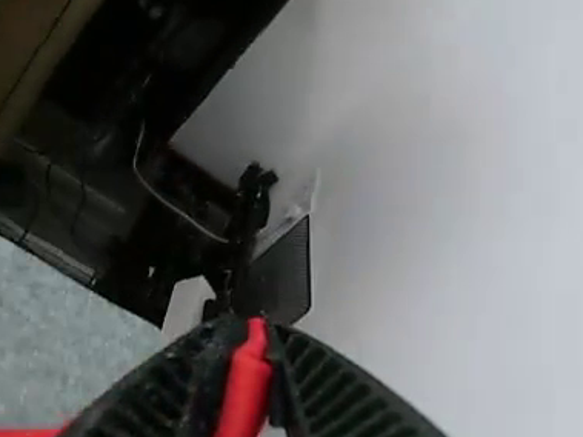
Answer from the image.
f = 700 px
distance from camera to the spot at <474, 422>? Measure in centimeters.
Looks like 69.5 cm.
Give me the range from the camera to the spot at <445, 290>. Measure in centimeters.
The depth is 81.1 cm.
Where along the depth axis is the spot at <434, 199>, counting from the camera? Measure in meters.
Estimated at 0.897 m.
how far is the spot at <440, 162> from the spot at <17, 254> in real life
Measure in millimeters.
Roughly 608 mm.
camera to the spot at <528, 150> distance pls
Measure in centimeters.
It's roughly 78.8 cm from the lens.
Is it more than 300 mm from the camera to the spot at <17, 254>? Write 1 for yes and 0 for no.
1
